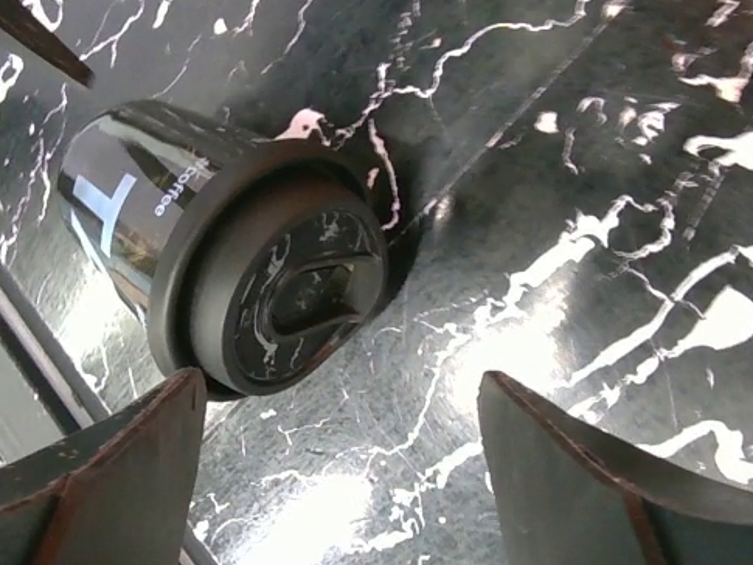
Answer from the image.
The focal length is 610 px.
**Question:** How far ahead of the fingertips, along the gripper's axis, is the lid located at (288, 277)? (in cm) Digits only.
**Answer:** 3.6

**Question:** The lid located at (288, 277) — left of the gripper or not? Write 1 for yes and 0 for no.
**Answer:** 1

